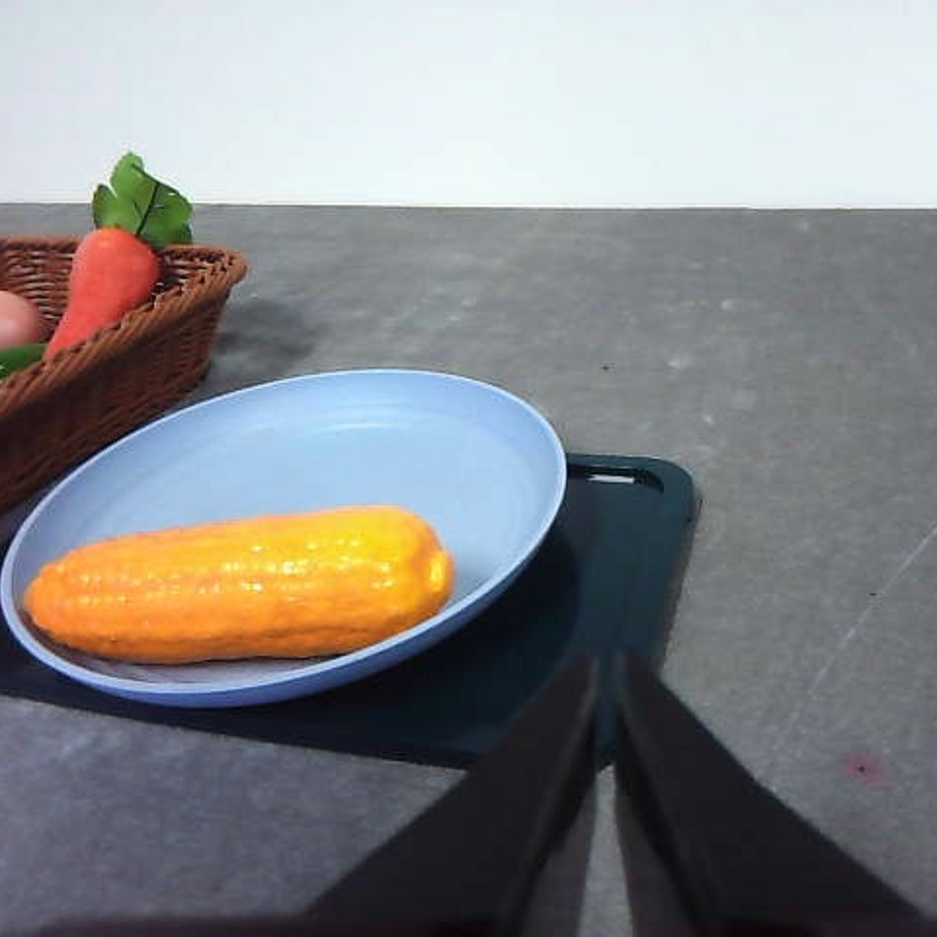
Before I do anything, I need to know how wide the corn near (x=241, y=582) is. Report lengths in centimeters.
4.4 cm
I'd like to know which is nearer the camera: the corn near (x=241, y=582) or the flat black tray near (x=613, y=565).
the corn
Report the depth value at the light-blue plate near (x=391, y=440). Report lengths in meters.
0.405 m
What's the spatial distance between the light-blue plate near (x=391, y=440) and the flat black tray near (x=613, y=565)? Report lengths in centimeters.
13.3 cm
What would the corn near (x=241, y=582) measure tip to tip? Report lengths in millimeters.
136 mm
